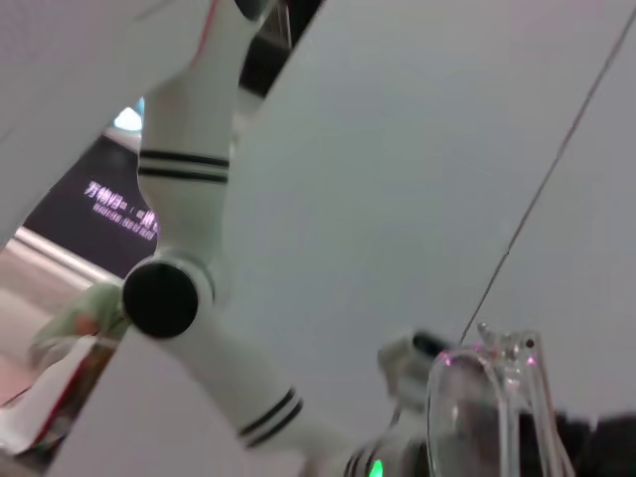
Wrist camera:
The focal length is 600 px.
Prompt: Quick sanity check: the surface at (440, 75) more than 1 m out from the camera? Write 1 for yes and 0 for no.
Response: 0

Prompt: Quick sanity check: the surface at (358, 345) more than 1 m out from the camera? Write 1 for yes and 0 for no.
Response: 0

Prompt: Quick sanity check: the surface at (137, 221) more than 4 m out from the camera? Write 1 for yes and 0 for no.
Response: 0

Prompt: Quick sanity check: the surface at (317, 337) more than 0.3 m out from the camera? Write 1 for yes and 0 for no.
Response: 1

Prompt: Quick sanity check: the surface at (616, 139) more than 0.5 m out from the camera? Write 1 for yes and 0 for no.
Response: 1

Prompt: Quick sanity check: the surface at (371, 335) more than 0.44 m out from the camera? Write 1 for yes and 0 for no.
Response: 1

